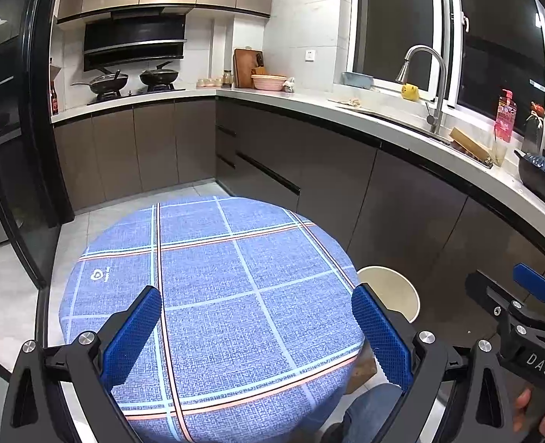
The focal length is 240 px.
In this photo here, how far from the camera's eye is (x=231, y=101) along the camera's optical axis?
4.634ft

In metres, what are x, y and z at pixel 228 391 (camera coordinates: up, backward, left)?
(-0.203, -0.228, 0.050)

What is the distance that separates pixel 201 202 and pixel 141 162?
4.161 ft

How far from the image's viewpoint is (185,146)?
1.666 metres

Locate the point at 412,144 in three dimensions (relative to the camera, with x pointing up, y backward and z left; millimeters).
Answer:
(223, -583, -407)

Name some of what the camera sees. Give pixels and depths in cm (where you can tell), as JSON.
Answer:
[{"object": "blue plaid cloth", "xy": [210, 296], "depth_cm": 35.6}, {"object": "white bin", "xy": [393, 292], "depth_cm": 58.7}, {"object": "dark pot", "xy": [540, 178]}, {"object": "worktop", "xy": [380, 125], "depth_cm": 65.1}, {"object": "pink bottle", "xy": [506, 116]}]

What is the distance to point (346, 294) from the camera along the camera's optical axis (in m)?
0.381

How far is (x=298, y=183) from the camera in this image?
1.085m

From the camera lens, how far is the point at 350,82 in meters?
1.276

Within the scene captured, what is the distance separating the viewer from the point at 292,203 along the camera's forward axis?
116.8 cm

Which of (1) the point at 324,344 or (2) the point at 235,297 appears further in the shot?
(2) the point at 235,297

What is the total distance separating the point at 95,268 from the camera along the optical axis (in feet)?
1.165

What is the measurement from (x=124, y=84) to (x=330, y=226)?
1.756m

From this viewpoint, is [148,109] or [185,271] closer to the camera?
[185,271]

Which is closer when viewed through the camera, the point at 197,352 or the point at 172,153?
the point at 197,352

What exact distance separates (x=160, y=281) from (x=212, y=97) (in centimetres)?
160.5

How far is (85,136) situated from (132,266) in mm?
1443

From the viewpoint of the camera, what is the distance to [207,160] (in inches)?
72.10
